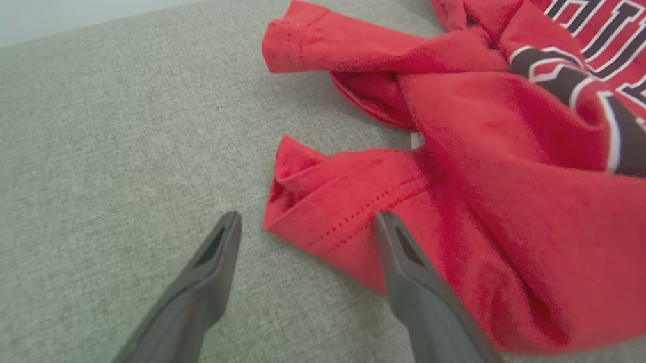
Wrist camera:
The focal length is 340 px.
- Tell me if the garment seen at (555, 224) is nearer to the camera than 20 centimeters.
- yes
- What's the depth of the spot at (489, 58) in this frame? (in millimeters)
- approx. 144 millimeters
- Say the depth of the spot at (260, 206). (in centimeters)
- approx. 12.0 centimeters
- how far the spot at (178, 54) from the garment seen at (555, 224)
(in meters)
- approx. 0.180 meters
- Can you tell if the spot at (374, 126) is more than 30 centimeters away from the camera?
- no
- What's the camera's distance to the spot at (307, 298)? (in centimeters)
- approx. 10.3 centimeters
